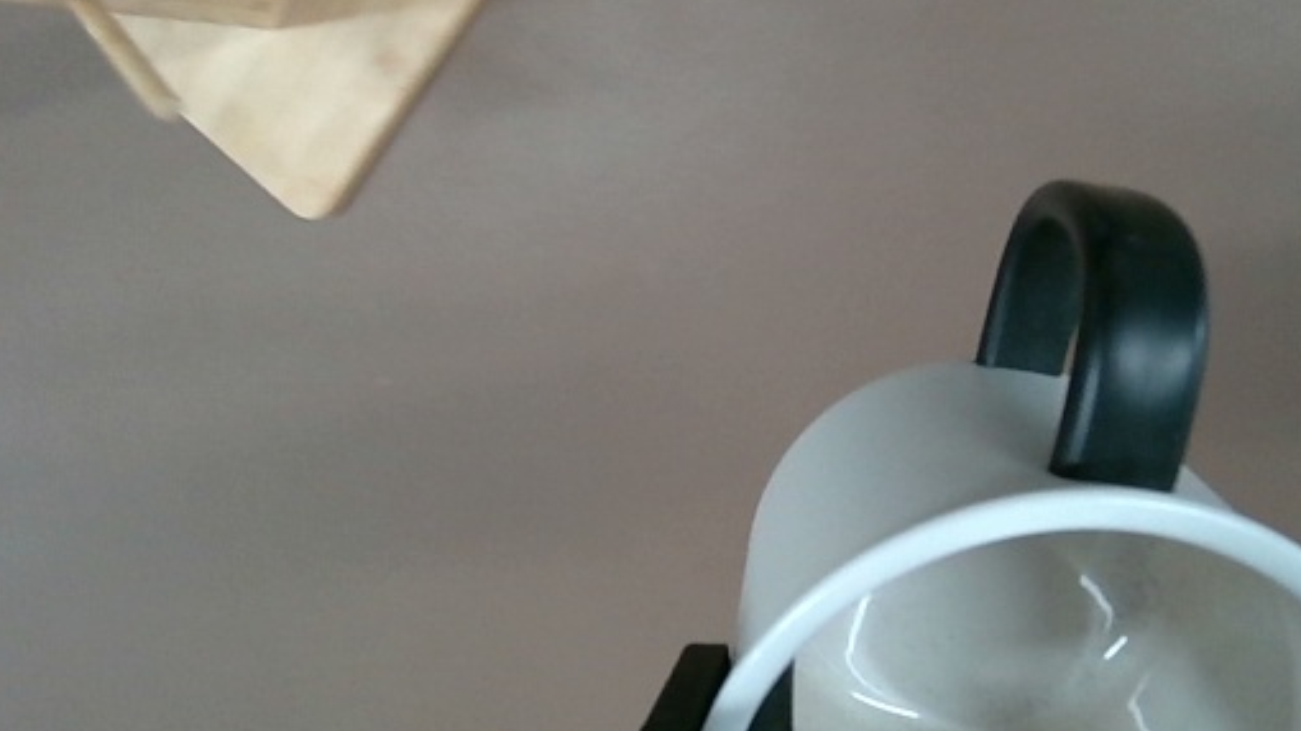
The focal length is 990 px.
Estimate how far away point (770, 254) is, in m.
0.48
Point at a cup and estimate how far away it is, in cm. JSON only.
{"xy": [1064, 630], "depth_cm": 19.0}
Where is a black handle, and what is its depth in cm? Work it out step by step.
Location: (1102, 261)
Edges: (1066, 477), (1126, 189)
Span in the image = √((1126 − 1066)² + (477 − 189)²) = 294 px
Physical span ≈ 3.7 cm
Depth = focal length × physical span ÷ span in the image = 990 × 3.7 ÷ 294 = 12.5 cm
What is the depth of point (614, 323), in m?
0.51
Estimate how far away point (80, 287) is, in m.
0.55
